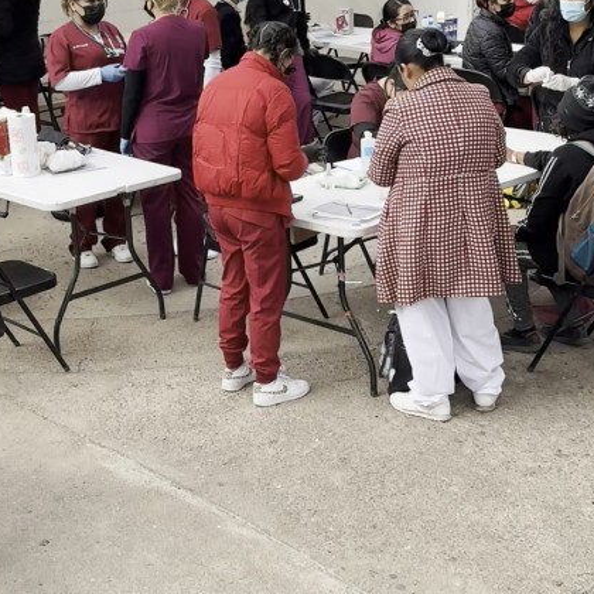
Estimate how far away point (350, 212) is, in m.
4.918
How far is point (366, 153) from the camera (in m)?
5.371
